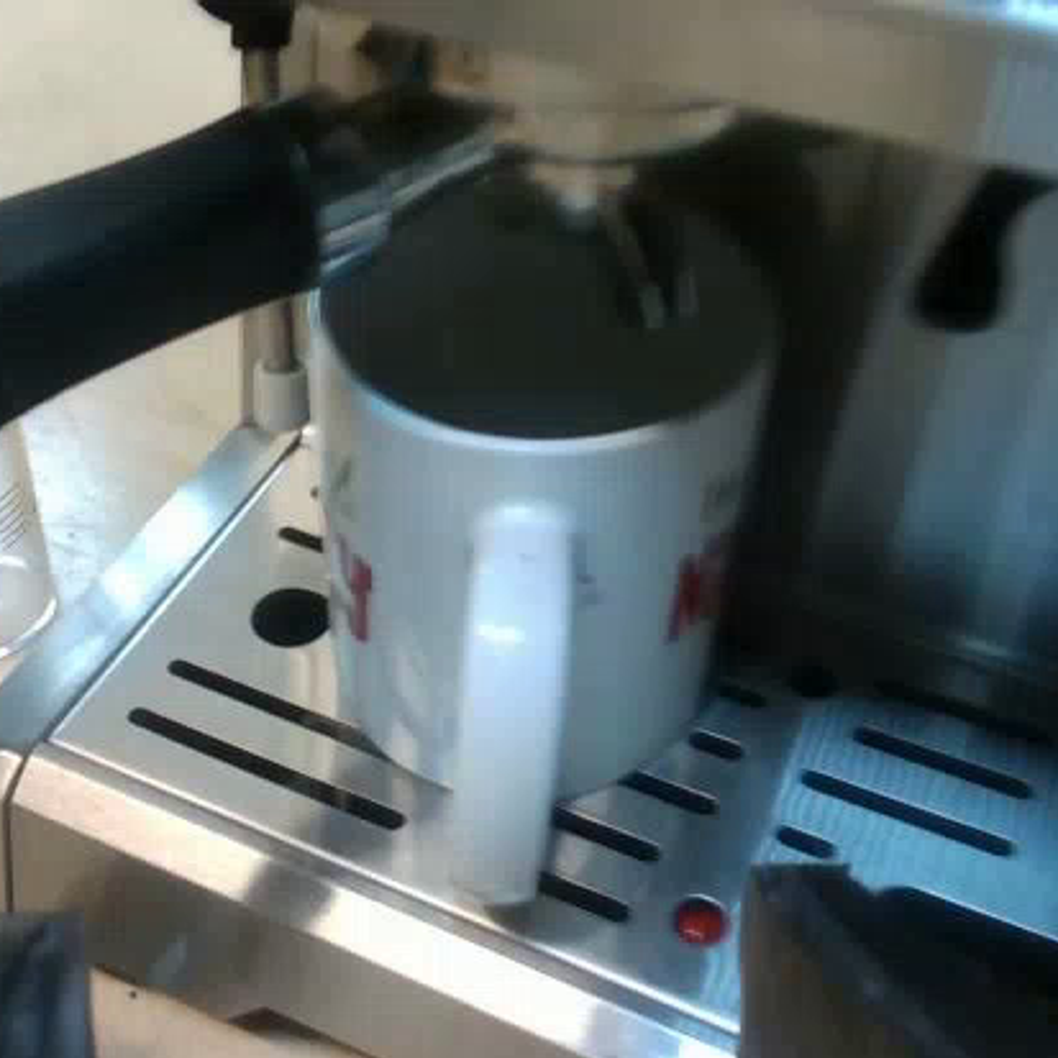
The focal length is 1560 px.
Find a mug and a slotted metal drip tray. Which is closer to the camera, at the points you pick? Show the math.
Mug: pixel (534, 454), depth ≈ 24.7 cm
Slotted metal drip tray: pixel (1051, 864), depth ≈ 30.2 cm
Comparison: 24.7 < 30.2
Closer to the camera: mug
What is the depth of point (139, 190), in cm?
21.1
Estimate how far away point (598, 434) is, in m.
0.248
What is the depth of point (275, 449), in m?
0.392
